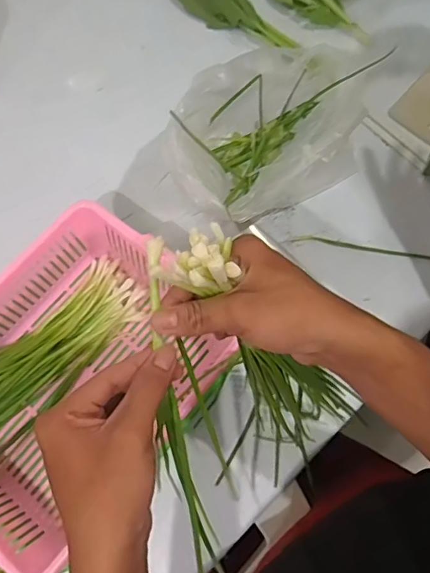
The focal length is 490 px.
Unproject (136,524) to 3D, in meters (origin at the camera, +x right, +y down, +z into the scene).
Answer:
(-0.045, 0.137, 0.290)

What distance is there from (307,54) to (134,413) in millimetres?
559

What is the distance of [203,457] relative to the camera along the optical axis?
55.9cm

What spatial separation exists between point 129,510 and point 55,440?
0.198 ft

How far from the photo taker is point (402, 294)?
597mm

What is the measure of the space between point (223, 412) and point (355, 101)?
0.386m

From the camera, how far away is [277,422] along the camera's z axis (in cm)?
57.0

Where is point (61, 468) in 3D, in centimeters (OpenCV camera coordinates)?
(-9.0, 10.7, 29.7)

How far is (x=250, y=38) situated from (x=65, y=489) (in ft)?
2.154

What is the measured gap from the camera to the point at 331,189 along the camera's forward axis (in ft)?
2.075

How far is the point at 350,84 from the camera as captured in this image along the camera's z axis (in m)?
0.551

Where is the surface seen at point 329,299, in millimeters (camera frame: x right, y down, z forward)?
(74, 8, 315)

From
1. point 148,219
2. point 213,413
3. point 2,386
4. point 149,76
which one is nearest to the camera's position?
point 2,386

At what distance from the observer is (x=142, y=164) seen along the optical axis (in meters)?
0.658

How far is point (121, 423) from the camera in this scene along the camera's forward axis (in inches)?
11.68

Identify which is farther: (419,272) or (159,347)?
(419,272)

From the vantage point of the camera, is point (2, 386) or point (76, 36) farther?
point (76, 36)

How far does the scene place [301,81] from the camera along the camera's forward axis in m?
0.673

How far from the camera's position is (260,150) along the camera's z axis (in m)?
0.638

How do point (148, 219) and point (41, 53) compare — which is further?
point (41, 53)

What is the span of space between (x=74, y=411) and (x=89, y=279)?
30.6cm

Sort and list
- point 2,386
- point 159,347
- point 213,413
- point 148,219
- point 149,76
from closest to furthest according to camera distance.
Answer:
point 159,347 < point 2,386 < point 213,413 < point 148,219 < point 149,76
